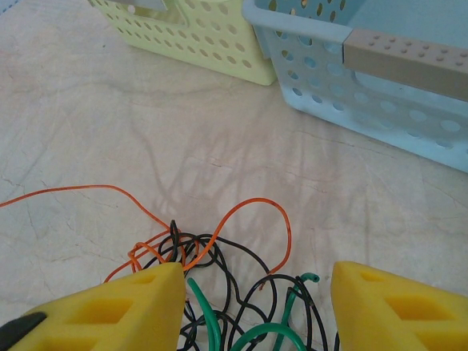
To find the blue basket at pixel 305,10 in a copy of this photo rotated 180 degrees, should you look on the right or left?
=> left
Scanning sideways across the image, starting from which edge, right or left, would the blue basket at pixel 305,10 turn up later?
=> left
